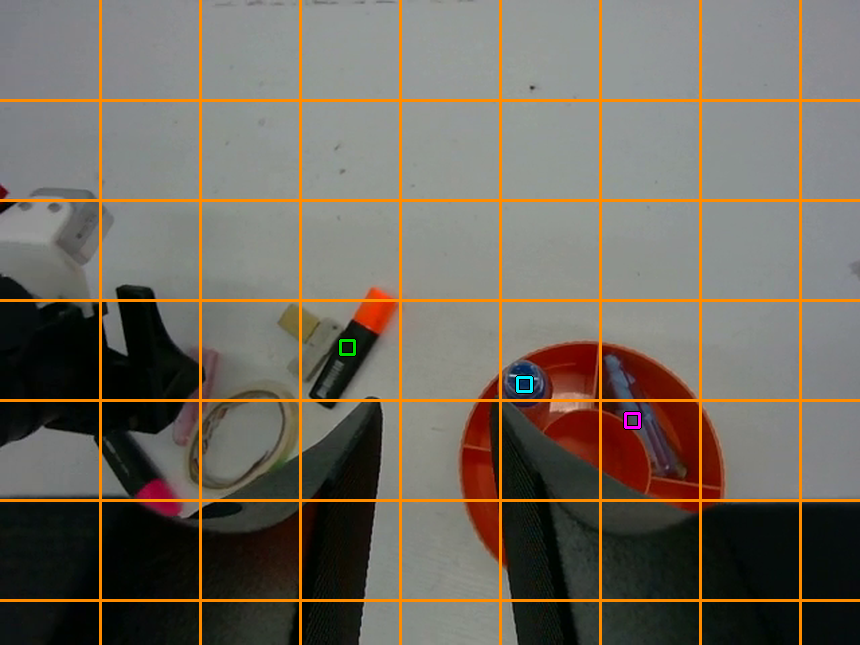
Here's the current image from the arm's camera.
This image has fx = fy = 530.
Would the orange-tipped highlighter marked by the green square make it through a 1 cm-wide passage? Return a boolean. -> false
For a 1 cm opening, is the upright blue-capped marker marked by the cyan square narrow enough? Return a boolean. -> false
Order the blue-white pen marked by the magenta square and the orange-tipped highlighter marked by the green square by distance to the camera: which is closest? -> the blue-white pen
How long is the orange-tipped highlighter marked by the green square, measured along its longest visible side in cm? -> roughly 10.5 cm
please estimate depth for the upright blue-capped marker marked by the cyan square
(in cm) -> roughly 27.4 cm
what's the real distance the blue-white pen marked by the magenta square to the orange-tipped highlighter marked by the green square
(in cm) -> roughly 22.9 cm
